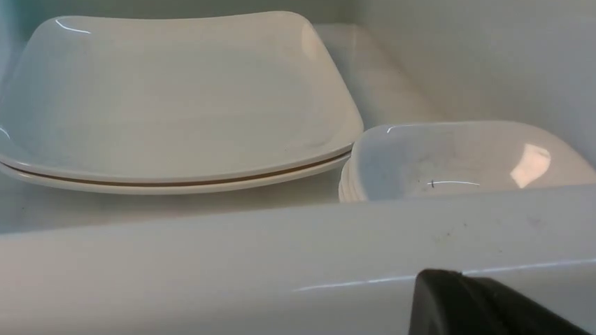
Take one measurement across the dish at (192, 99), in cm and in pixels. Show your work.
Actual size ≈ 24.2 cm
Edges: (0, 103), (349, 94)
Size in the image = √((349 − 0)² + (103 − 94)²) = 349 px
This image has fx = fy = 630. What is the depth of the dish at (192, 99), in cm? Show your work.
Depth = focal length × actual size ÷ size in the image = 630 × 24.2 ÷ 349 = 43.7 cm
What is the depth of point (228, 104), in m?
0.457
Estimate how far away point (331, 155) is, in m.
0.385
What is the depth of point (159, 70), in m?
0.494
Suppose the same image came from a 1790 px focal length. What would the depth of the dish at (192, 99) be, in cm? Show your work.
Depth = focal length × actual size ÷ size in the image = 1790 × 24.2 ÷ 349 = 124.1 cm
